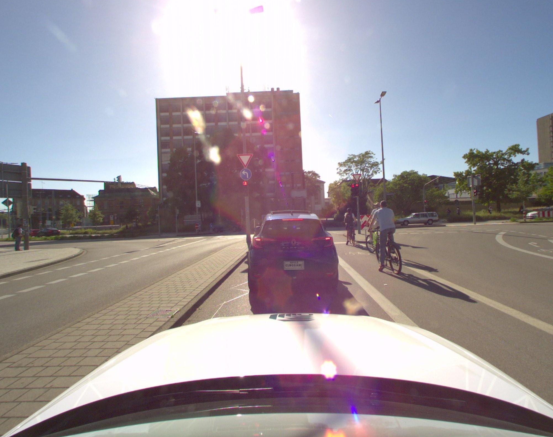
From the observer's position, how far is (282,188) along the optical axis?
7959cm

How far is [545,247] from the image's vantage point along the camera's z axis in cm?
974

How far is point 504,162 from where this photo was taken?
44.2 metres

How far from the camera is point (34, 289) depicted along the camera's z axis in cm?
669

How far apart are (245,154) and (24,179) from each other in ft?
57.2

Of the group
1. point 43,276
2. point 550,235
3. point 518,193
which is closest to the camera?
point 43,276

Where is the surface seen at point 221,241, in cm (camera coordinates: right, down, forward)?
(-341, 141, 1695)

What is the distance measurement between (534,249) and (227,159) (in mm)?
52211

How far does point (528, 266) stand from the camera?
682cm

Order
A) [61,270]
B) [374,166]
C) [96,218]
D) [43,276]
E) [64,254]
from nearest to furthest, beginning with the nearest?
[43,276] → [61,270] → [64,254] → [96,218] → [374,166]

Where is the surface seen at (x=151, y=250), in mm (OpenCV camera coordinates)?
(-6366, 1612, 14013)

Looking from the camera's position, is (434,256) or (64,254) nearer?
(434,256)

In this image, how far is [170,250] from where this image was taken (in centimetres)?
1351

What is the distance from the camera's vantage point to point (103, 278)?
7.40 metres

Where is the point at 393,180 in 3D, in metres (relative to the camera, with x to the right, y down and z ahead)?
(20.12, -6.52, 44.92)

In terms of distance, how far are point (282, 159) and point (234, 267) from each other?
7450 cm

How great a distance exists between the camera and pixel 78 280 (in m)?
7.36

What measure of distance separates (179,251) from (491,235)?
51.7ft

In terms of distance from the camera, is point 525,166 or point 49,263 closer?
point 49,263

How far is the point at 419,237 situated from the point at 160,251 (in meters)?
13.5

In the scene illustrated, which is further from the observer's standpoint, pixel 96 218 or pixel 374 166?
pixel 374 166

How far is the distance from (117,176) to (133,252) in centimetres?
1745

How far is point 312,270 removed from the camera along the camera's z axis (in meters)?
4.94
